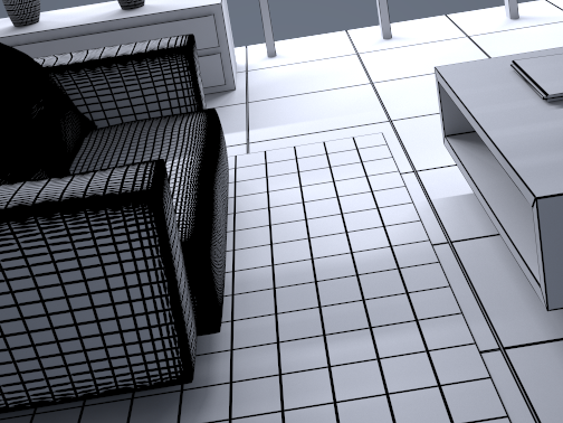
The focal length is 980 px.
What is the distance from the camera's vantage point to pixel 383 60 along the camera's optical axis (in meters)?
5.02

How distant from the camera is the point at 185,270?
252cm

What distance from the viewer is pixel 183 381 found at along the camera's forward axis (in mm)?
2388

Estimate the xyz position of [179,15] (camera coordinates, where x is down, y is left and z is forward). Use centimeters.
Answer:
(-96, 51, 478)

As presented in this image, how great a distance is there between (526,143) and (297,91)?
2284mm

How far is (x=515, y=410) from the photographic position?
2.23 meters

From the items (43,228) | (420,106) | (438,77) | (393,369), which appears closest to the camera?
(43,228)

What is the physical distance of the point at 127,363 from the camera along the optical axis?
93.0 inches

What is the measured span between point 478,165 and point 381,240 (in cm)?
39

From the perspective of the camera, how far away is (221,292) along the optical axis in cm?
268

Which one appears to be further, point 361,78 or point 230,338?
point 361,78

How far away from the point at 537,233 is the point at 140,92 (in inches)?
68.4

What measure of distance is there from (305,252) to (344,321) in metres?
0.45

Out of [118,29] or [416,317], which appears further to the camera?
[118,29]

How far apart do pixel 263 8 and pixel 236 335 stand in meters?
3.01

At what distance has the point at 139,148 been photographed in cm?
331

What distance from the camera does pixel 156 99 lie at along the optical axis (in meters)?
3.58

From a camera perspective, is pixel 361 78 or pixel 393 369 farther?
pixel 361 78

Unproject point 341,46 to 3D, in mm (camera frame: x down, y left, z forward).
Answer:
(-911, -335, 5441)

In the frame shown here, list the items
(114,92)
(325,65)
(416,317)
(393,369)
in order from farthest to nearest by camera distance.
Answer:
(325,65), (114,92), (416,317), (393,369)

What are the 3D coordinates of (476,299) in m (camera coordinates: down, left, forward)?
(0.22, -0.51, 2.68)

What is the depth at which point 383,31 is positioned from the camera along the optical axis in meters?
5.44

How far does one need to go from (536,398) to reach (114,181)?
1045 mm
